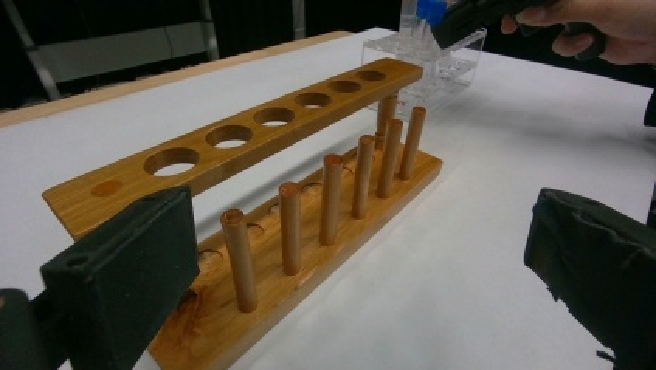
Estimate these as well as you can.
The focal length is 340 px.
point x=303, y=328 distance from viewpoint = 17.6 cm
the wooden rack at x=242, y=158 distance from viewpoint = 15.3 cm
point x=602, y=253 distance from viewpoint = 6.5 cm
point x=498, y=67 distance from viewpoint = 52.3 cm
